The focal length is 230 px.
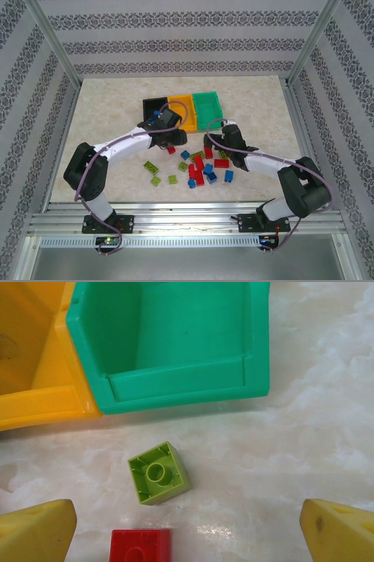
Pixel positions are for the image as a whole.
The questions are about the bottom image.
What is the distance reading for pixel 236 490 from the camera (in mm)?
155

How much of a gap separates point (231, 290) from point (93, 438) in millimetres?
194

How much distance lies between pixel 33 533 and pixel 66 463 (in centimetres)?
14.2

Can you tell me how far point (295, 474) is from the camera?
150 mm

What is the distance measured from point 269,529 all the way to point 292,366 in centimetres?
12.2

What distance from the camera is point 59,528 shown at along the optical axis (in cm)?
8.3

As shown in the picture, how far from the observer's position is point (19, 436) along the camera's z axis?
0.740 ft

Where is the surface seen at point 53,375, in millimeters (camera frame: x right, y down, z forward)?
(-141, -52, 241)

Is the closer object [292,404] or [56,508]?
[56,508]

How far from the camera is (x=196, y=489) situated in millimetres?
162

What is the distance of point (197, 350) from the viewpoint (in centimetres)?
20.7

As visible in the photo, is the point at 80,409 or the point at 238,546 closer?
the point at 238,546

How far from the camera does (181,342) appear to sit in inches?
8.47

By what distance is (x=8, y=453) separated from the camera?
22.0 cm

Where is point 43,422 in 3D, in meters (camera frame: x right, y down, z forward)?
(-0.118, -0.001, 0.186)

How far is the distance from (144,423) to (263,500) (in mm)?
108

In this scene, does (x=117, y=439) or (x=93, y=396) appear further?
(x=117, y=439)
